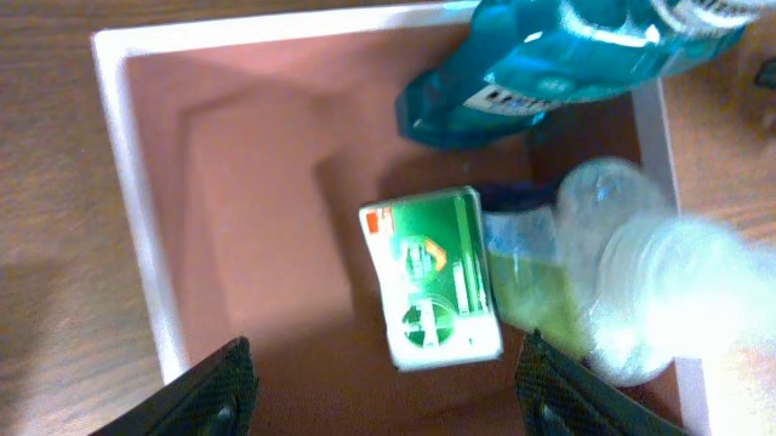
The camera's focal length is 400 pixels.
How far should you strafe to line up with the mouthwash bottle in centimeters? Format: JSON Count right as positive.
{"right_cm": 4.9}
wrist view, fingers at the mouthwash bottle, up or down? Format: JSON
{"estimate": "up"}
